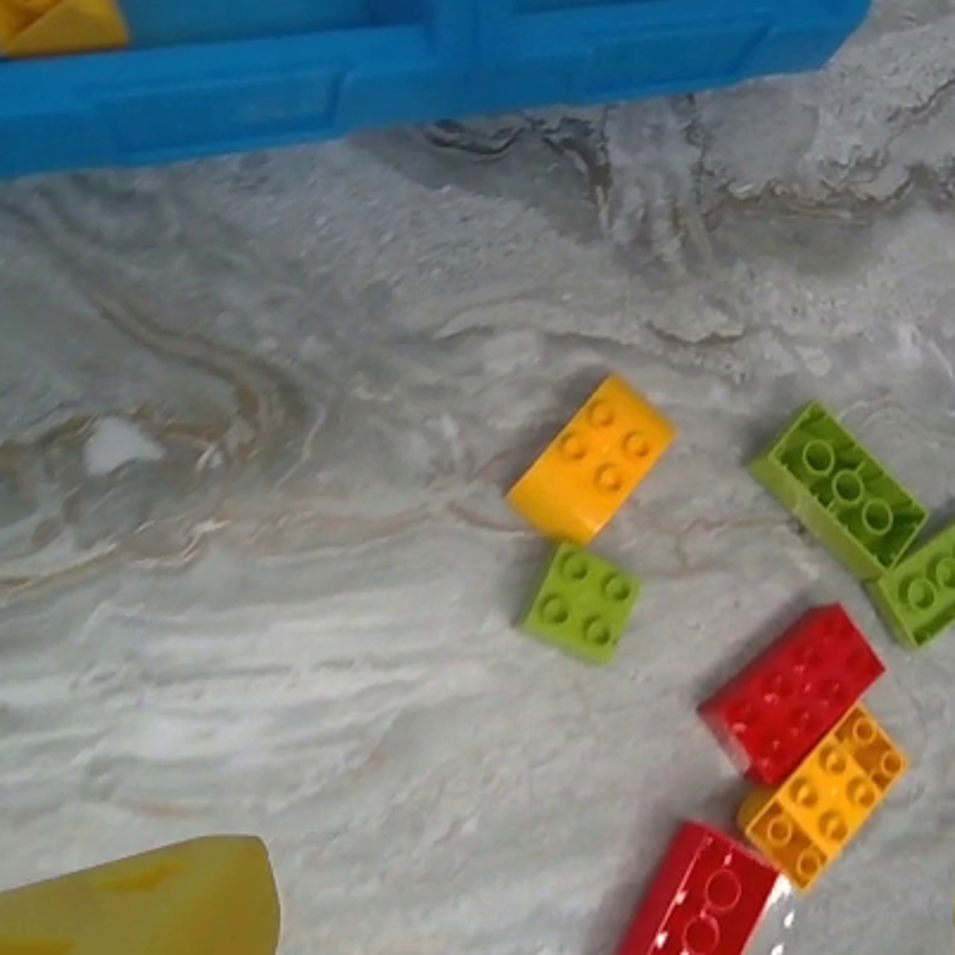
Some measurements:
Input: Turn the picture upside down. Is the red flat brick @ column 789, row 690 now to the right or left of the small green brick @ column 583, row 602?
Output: left
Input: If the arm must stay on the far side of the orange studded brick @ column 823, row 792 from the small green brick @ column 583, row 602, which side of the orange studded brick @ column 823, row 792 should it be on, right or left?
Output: right
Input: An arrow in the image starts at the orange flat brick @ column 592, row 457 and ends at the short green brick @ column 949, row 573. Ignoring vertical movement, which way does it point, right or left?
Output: right
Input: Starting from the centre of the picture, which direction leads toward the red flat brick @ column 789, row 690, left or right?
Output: right
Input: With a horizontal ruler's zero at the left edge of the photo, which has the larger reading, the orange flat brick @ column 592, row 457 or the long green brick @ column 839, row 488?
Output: the long green brick
